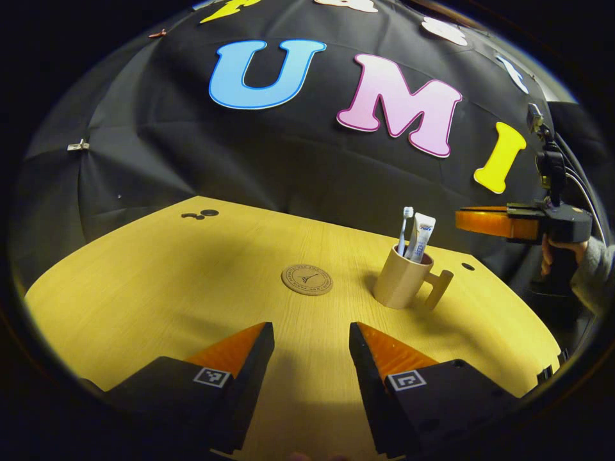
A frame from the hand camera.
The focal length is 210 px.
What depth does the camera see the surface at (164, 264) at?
29.0 centimetres

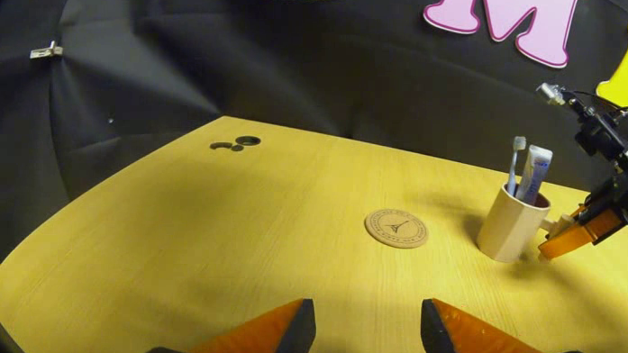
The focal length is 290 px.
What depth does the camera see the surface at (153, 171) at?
42.8 centimetres

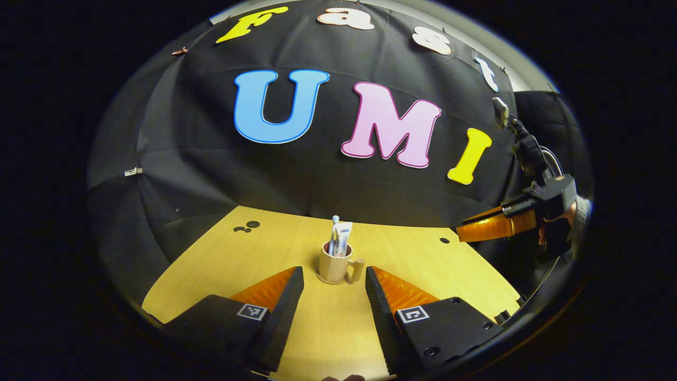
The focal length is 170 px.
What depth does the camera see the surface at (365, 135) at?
54.2 centimetres

